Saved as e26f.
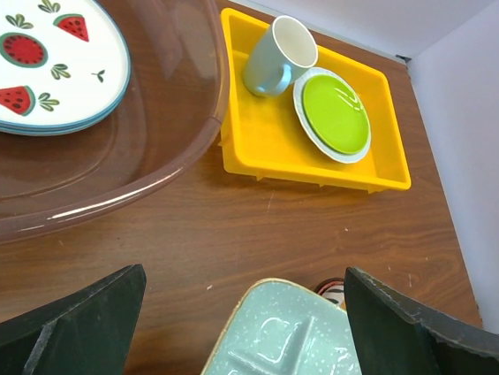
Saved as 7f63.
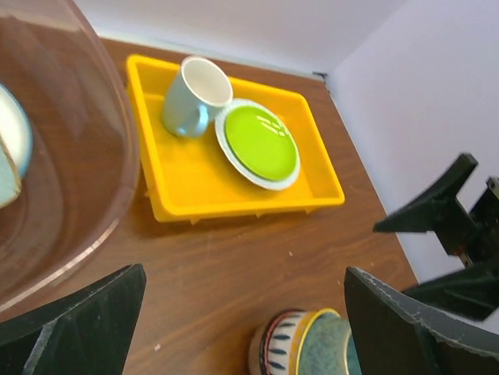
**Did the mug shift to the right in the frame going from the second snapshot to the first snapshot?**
yes

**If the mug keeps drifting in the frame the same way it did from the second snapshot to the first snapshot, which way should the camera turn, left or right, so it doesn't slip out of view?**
right

